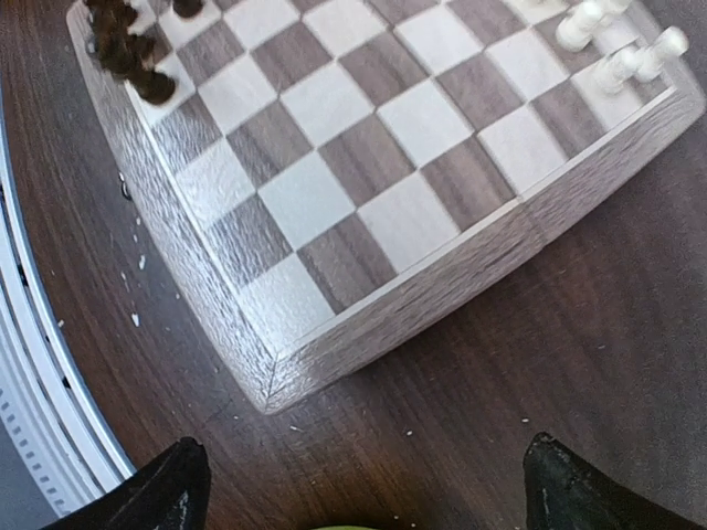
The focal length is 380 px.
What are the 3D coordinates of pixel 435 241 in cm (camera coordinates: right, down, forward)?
(3.0, -0.8, 14.5)

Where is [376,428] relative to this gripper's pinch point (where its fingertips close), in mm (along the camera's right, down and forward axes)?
(7, 28, 82)

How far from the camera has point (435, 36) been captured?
0.143m

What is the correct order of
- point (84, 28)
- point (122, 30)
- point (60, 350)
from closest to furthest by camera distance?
point (122, 30), point (84, 28), point (60, 350)

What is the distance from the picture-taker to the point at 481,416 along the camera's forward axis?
0.557 ft

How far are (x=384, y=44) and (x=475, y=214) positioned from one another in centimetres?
8.4

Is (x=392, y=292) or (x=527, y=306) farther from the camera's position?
(x=527, y=306)

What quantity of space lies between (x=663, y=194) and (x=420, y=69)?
15.2 cm

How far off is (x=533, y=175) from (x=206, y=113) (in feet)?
0.477

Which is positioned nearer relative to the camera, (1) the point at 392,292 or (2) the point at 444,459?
(1) the point at 392,292

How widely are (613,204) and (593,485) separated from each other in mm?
153

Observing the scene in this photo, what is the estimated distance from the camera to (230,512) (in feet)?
0.595

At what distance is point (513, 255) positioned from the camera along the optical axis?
0.466 feet

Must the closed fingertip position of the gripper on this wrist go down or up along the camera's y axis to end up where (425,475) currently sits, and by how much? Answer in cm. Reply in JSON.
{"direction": "down", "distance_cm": 5.7}

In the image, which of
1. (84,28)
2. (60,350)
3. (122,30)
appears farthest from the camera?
(60,350)

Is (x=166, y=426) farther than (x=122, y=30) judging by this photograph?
Yes

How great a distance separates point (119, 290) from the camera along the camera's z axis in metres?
0.184

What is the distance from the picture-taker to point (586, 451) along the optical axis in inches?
6.50

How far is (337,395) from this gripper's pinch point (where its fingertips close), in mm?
84

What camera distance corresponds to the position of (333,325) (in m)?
0.149

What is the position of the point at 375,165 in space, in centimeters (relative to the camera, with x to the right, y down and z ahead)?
(0.6, -3.9, 14.6)

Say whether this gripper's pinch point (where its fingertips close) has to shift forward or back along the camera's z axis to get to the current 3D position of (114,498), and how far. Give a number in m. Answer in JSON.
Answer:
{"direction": "back", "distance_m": 0.035}

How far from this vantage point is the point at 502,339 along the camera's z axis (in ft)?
0.553

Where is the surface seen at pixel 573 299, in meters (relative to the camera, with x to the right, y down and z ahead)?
(0.107, 0.019, 0.165)

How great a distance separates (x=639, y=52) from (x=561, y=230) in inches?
4.12

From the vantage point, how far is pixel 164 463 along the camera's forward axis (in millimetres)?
74

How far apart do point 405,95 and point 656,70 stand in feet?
0.424
